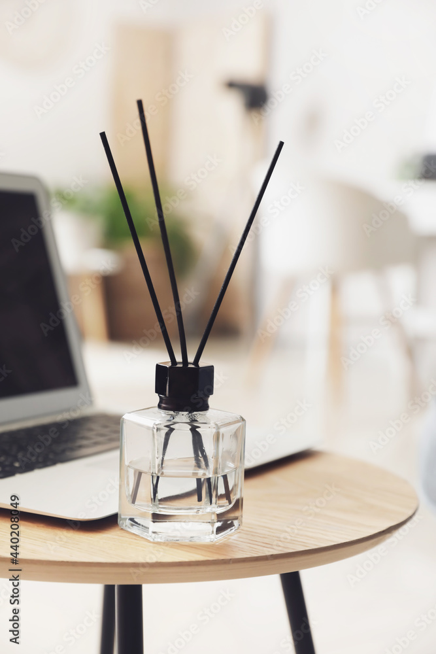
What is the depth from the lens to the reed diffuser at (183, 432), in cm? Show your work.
Opposite edges: (139, 100), (216, 540)
Actual size across the view ≈ 27.4 cm
Size in pixels = √((216 - 139)² + (540 - 100)²) = 447 px
Focal length ≈ 1500 px
Distance = focal length × actual size / size in pixels = 1500 × 27.4 / 447 = 91.9 cm
